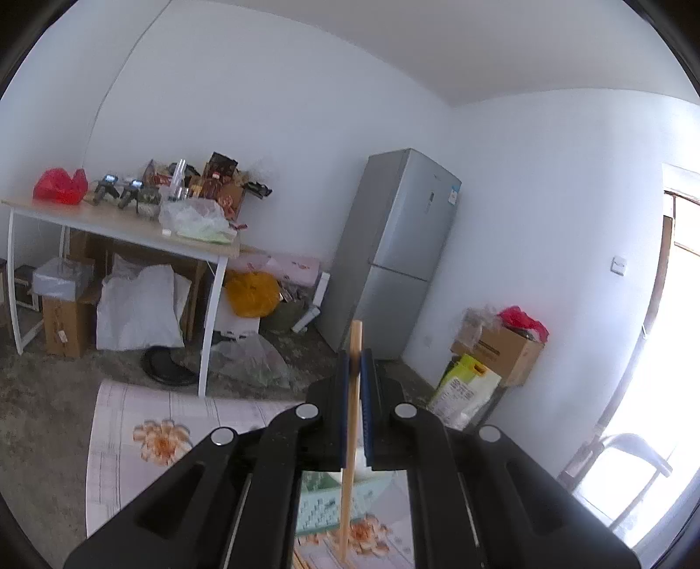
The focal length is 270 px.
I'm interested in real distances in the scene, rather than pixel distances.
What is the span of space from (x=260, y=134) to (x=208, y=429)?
2169mm

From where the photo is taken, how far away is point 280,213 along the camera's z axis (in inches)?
84.04

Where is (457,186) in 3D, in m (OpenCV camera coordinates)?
(0.899, -0.919, 2.031)

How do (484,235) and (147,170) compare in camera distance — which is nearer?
(147,170)

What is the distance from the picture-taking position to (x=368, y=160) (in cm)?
225.3

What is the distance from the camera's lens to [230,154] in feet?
5.89

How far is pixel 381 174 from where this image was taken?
2.03m

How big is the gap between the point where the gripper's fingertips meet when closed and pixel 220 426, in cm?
48.4

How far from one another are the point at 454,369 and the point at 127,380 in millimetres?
1750

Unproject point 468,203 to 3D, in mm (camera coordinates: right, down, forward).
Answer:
(1019, -793, 2101)

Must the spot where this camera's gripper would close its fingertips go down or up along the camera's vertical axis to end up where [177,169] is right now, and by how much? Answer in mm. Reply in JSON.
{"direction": "up", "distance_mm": 672}

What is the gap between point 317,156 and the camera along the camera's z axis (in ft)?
6.90

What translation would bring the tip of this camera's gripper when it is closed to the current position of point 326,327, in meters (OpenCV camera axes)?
(-0.217, 0.248, 2.172)

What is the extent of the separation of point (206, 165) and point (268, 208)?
688 mm

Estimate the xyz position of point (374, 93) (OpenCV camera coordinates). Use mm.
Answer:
(228, -1964, 2096)

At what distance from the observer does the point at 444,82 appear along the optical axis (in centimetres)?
208.8

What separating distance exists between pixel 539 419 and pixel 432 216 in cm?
170.0

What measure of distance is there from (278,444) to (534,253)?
198.8cm

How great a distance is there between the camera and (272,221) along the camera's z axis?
2.13 m

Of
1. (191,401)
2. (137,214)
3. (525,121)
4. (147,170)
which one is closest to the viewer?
(191,401)

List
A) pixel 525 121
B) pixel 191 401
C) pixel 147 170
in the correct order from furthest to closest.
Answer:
1. pixel 525 121
2. pixel 147 170
3. pixel 191 401

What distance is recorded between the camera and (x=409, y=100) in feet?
7.37

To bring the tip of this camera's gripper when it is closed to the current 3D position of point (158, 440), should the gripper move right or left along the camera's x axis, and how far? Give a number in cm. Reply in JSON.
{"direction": "left", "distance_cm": 35.1}

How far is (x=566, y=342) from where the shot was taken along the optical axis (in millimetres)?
1255

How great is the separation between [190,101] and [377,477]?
100.98 inches

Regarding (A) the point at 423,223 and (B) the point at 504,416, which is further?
(A) the point at 423,223

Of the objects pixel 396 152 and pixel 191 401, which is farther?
pixel 396 152
